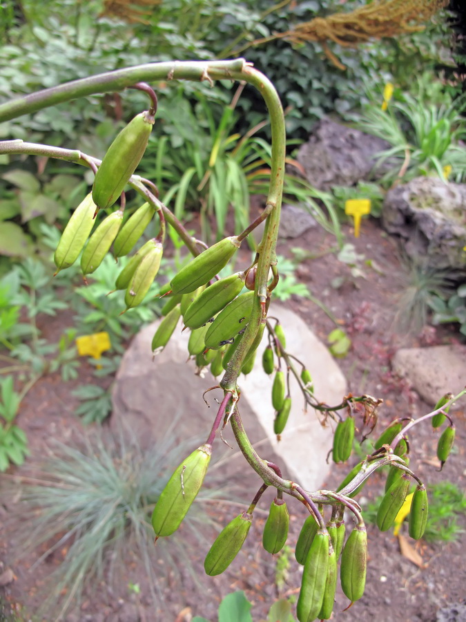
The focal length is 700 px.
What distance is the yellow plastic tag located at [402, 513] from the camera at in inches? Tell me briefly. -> I'd estimate 36.7 inches.
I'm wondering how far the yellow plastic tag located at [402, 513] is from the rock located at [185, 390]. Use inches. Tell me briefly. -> Roughly 19.5 inches in a straight line.
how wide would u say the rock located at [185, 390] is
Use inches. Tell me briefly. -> Something like 13.3 inches.
